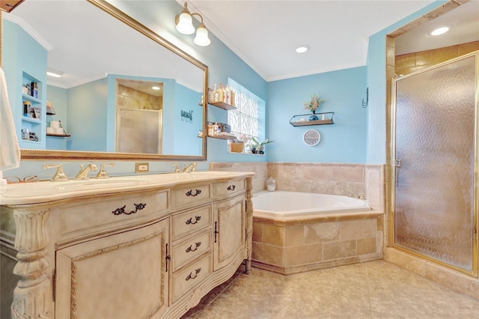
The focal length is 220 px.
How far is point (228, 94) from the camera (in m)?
2.40
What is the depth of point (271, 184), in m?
3.50
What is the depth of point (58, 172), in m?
1.15
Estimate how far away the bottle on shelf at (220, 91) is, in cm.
232.2
